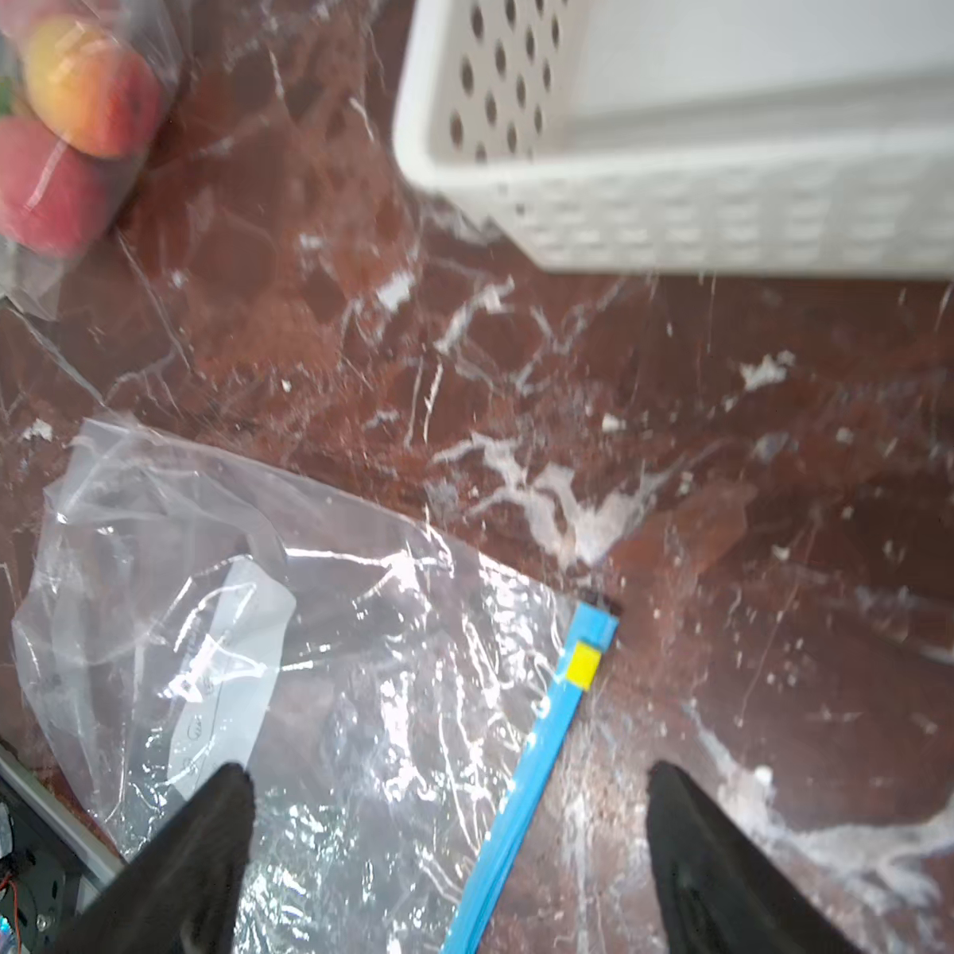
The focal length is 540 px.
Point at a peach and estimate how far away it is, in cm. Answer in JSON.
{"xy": [93, 87], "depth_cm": 30.7}
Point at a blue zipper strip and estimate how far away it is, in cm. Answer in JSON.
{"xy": [591, 630], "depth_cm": 19.1}
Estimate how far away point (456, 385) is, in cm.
23.4
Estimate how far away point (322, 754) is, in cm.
25.8
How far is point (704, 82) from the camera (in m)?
0.19
